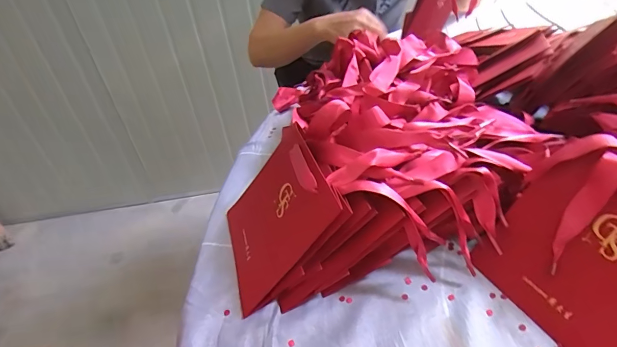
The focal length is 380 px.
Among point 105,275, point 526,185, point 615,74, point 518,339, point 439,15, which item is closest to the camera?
point 518,339

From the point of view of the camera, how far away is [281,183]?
368 millimetres

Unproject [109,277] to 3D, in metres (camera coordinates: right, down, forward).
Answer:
(-0.839, 0.437, 1.594)

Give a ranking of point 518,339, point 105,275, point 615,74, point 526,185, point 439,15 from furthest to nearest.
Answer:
point 105,275
point 439,15
point 615,74
point 526,185
point 518,339

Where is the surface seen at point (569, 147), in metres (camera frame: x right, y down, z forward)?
(0.221, -0.022, 0.320)

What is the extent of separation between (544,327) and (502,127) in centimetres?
20.7

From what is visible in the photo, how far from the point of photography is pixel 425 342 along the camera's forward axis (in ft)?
0.98

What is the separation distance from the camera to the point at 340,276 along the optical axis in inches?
12.71

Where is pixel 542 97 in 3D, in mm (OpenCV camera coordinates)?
(273, -89, 440)

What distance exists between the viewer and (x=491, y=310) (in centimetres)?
31.5

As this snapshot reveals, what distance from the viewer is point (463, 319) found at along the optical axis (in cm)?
31.1

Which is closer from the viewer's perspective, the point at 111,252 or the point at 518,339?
the point at 518,339

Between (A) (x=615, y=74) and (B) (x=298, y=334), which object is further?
(A) (x=615, y=74)

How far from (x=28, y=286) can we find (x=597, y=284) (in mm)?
2002

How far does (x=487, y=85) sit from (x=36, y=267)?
1.94 m

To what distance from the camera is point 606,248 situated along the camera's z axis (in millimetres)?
287

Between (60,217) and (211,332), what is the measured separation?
6.491 feet

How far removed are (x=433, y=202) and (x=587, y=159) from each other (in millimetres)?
123

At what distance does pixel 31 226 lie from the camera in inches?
73.44

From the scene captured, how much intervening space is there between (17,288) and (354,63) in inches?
73.04

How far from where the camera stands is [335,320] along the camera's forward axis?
12.75 inches

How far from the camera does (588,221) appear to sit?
0.29m

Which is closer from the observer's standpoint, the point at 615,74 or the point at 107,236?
the point at 615,74
